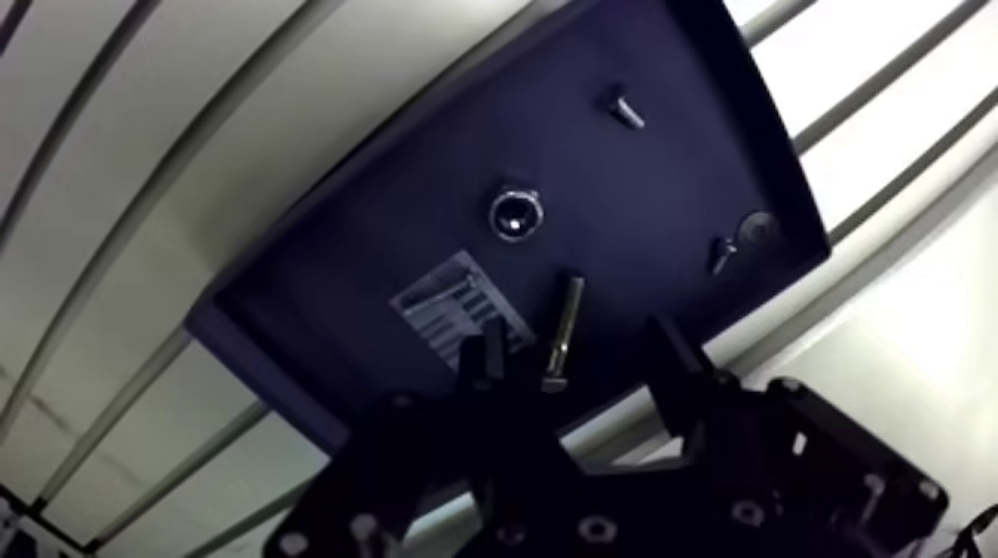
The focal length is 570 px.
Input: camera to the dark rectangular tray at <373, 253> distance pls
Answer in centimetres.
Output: 20.5
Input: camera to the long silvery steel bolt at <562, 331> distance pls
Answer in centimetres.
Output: 21.3
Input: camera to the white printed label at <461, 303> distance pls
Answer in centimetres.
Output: 21.6
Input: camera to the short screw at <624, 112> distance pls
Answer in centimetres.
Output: 17.7
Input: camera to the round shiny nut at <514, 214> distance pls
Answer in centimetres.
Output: 19.3
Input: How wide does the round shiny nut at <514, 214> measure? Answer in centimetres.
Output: 1.8
